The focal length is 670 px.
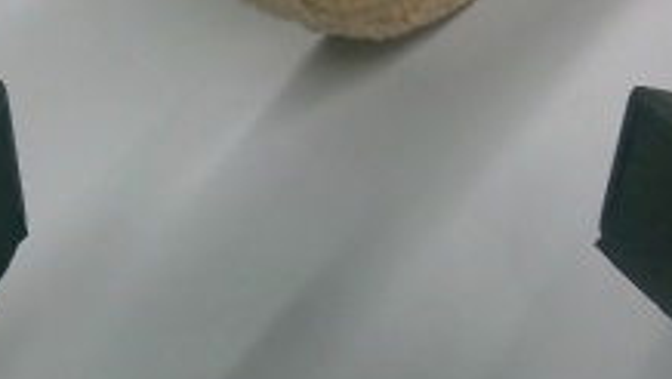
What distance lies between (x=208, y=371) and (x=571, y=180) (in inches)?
3.43

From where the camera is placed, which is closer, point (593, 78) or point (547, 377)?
point (547, 377)

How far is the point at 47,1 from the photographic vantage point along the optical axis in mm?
189

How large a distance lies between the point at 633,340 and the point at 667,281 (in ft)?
0.159

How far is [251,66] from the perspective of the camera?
17.2 cm

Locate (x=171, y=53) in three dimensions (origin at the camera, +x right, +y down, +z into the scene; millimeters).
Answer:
(-45, -37, 176)

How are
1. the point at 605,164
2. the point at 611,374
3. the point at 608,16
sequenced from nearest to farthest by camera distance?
the point at 611,374
the point at 605,164
the point at 608,16

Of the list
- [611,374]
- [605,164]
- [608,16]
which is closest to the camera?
[611,374]

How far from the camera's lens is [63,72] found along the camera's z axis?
17.5 cm

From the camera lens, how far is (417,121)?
16.1cm

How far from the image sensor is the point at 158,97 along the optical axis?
0.168 metres

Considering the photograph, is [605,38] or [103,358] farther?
[605,38]

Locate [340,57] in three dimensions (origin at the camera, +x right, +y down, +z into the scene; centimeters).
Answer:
(0.1, -3.4, 17.2)

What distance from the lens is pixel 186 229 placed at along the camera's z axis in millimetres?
149

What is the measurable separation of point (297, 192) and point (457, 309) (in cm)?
4.3

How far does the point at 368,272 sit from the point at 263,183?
0.032m

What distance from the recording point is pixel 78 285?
144 millimetres

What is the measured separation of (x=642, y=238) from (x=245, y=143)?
0.093 m

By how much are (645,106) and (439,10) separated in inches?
3.09

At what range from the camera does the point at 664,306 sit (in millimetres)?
91

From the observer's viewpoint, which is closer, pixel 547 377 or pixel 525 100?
pixel 547 377

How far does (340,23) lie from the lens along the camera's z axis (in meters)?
0.142

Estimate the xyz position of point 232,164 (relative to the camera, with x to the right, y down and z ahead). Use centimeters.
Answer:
(-2.5, -0.6, 15.7)
